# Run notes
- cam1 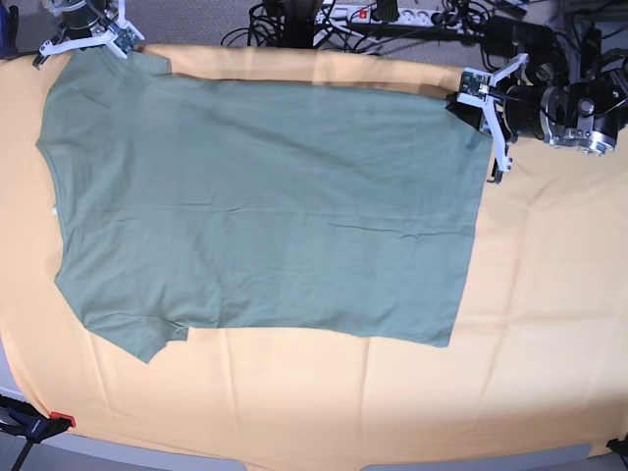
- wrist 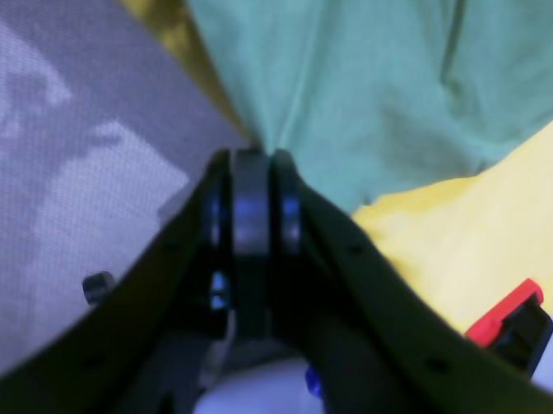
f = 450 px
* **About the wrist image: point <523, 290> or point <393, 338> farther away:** point <523, 290>
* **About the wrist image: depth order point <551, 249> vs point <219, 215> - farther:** point <551, 249>
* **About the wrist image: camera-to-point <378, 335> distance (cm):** 6.3
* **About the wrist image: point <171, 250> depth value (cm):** 8.4
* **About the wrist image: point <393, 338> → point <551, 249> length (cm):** 27.7
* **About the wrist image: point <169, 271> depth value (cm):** 7.7
